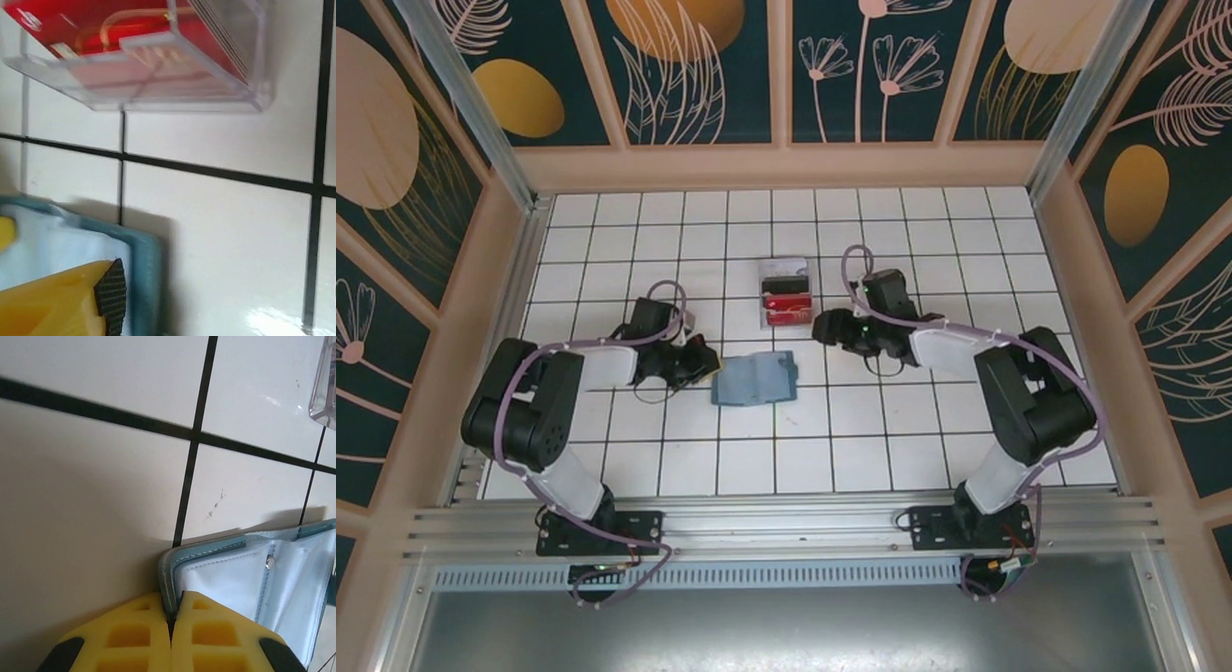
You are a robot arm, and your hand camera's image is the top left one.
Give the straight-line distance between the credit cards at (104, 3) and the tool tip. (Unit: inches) 3.7 in in a straight line.
